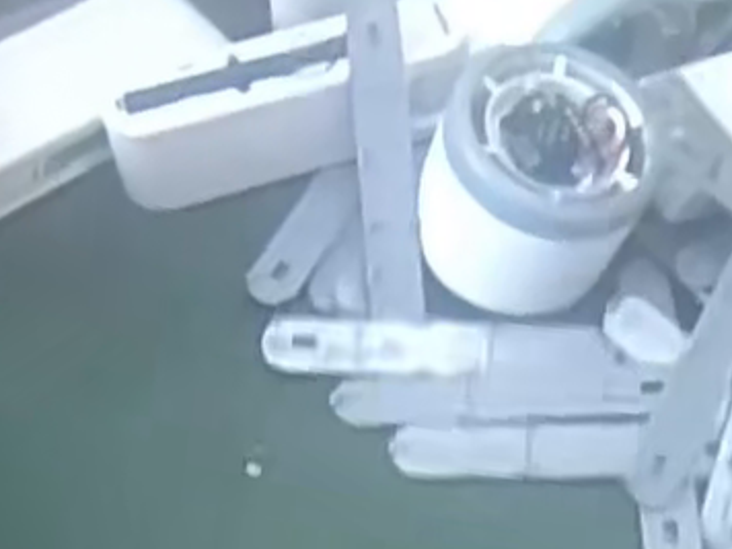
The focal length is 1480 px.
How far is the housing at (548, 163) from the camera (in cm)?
40.0
